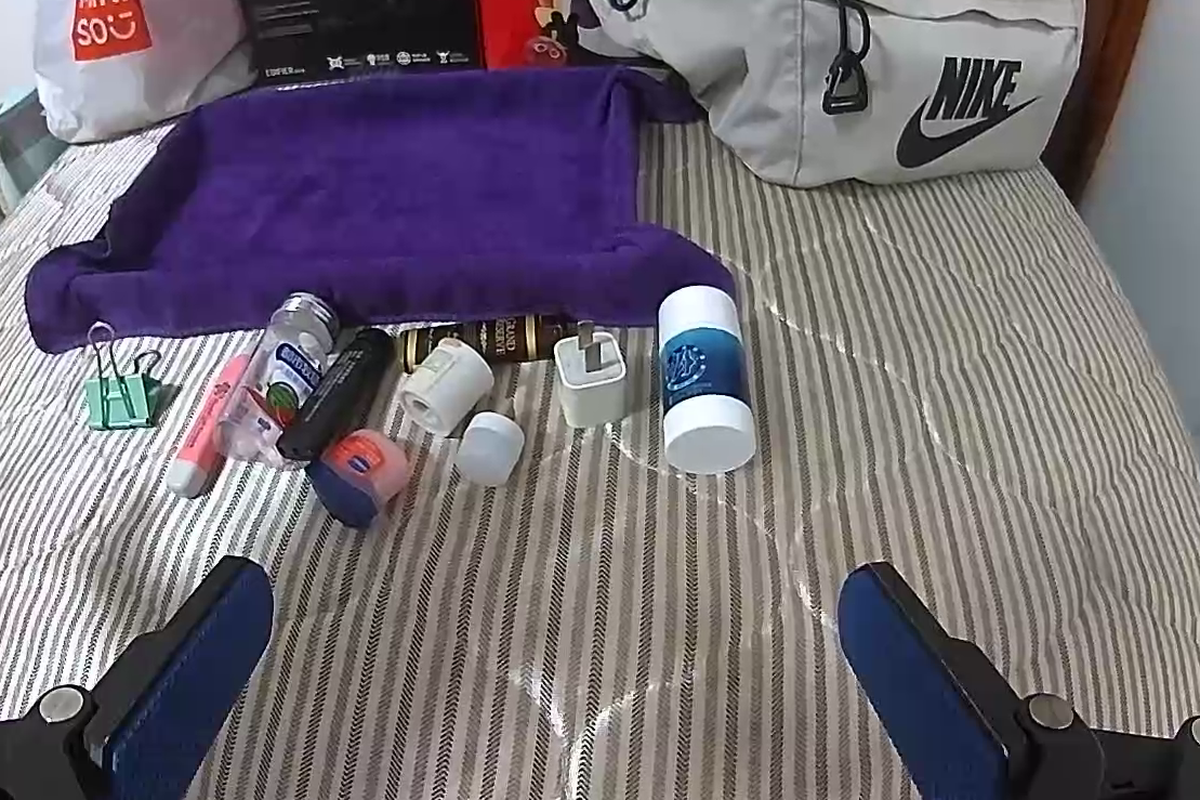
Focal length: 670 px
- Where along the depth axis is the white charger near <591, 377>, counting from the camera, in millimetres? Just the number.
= 268
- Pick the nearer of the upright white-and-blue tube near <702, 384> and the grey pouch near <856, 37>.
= upright white-and-blue tube
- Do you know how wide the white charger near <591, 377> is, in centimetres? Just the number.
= 2.9
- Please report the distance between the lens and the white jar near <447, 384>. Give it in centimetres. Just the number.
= 27.0
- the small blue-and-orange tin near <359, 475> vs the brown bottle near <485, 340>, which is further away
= brown bottle
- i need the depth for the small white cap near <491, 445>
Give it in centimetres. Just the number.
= 25.9
